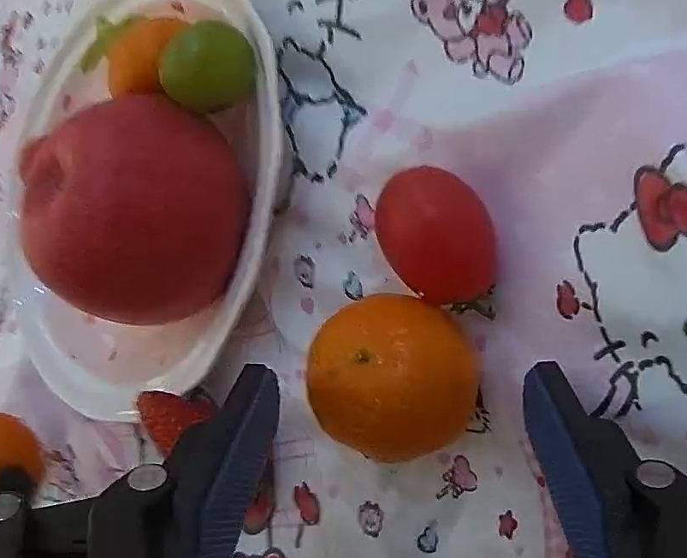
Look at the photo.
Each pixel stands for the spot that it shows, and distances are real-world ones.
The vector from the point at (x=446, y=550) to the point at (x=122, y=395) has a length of 5.4 in.
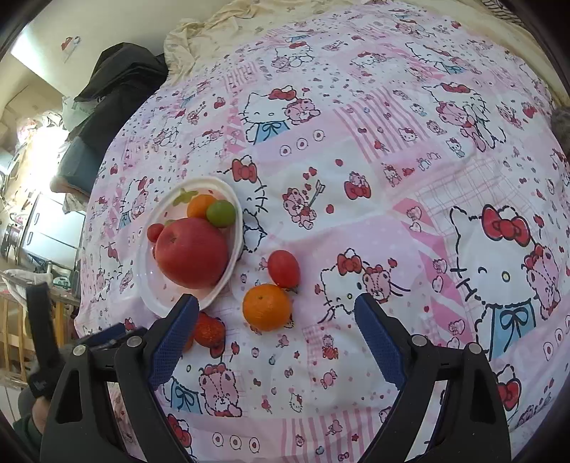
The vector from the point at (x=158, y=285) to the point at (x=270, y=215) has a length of 7.6 in.
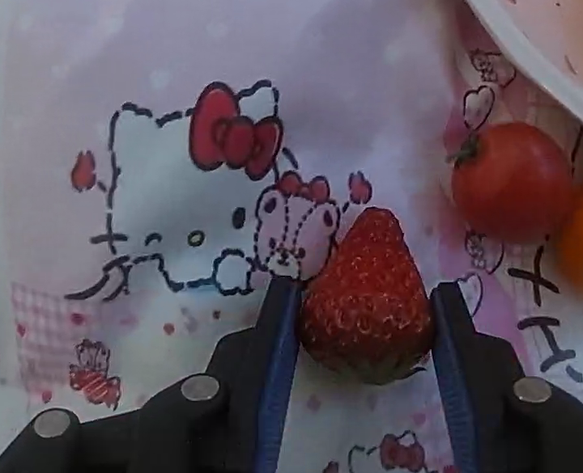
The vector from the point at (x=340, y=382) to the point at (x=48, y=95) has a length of 3.9 in.
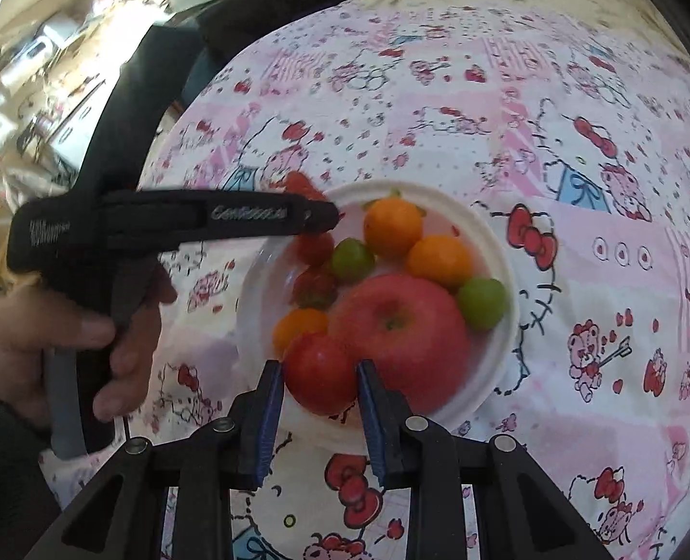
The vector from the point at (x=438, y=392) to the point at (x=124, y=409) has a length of 6.1 in.
